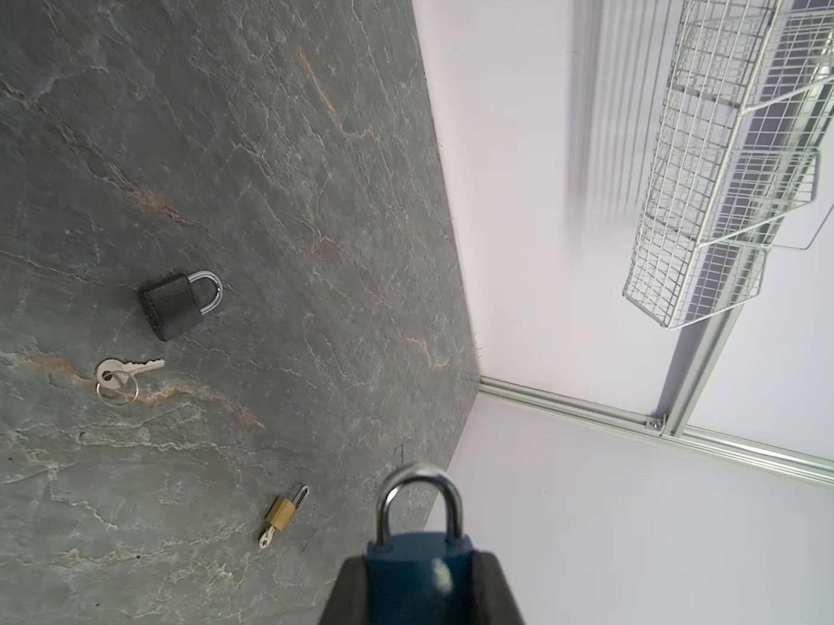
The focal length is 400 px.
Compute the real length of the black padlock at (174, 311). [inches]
2.1 inches
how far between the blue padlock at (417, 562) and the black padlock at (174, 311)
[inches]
9.1 inches
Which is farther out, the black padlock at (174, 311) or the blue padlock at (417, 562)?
the black padlock
